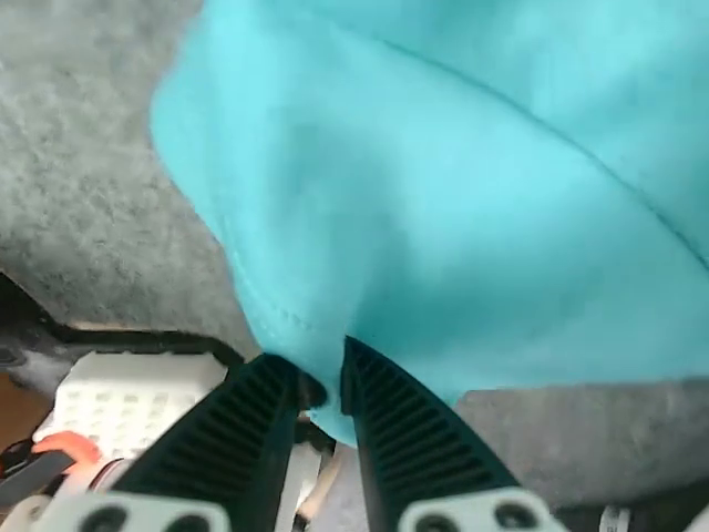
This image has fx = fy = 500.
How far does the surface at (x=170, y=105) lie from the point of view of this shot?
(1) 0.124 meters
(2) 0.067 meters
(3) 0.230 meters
(1)
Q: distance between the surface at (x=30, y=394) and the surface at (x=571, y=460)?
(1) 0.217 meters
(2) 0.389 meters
(1)
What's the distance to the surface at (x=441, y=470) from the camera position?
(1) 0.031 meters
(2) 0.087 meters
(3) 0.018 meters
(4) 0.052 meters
(2)
